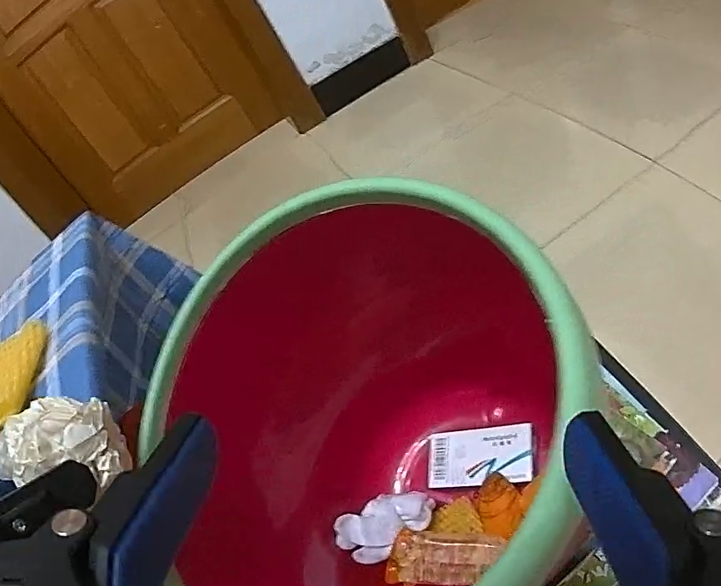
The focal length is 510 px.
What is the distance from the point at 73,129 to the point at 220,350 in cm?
161.0

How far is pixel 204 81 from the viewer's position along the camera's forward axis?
1592 millimetres

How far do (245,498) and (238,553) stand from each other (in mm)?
43

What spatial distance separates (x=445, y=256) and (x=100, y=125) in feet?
5.49

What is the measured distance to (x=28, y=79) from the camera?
133.4cm

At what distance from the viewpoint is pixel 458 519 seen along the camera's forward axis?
368mm

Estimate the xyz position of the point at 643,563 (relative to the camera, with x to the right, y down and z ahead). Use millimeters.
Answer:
(47, 46, 68)

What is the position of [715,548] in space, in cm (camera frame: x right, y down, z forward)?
(5.6, 4.1, 5.9)

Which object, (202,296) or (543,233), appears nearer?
(202,296)

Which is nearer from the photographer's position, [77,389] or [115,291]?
[77,389]

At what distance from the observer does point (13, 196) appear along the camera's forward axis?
1330mm

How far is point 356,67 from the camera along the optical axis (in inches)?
60.91

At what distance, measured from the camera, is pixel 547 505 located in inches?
5.62

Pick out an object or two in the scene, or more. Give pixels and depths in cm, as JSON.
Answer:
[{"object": "white card", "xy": [483, 454], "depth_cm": 39.1}, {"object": "white crumpled tissue", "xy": [383, 524], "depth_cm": 37.1}]

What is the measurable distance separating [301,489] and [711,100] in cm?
118.4

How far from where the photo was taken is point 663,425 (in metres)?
0.36

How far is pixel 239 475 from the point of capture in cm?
32.7

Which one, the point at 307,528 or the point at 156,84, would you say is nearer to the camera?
the point at 307,528
